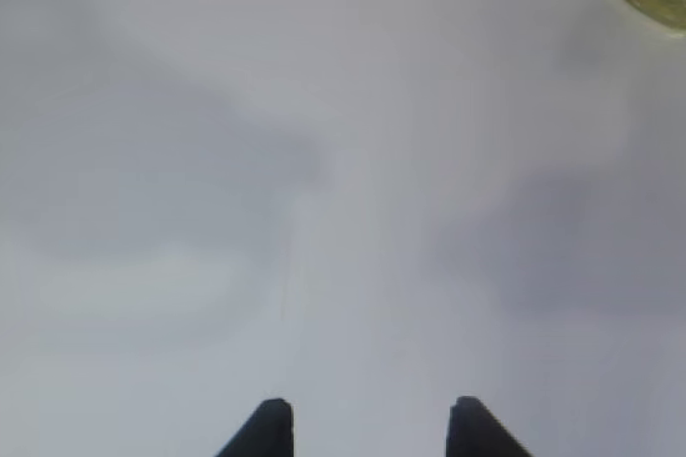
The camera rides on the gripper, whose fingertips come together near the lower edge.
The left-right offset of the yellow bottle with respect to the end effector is 5 inches right.
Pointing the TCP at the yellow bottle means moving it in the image up.
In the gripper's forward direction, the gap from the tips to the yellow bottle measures 8 inches.
